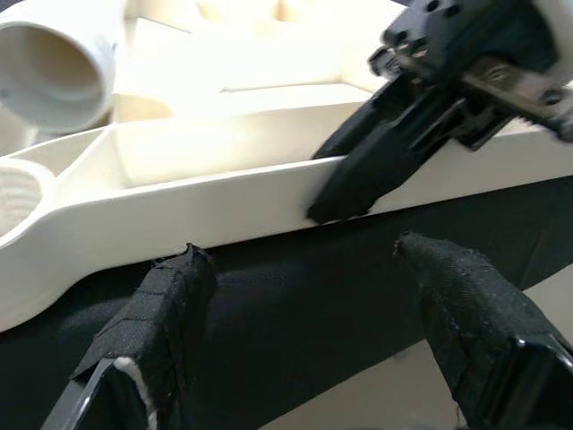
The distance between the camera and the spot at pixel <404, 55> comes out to 5.6 inches.
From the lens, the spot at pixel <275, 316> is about 7.2 inches away.
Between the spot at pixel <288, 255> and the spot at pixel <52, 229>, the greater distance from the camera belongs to the spot at pixel <288, 255>.
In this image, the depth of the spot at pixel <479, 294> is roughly 2.8 inches.
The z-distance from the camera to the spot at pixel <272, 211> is 6.1 inches.
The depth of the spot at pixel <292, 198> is 6.1 inches.
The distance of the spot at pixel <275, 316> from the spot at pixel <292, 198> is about 2.5 inches.
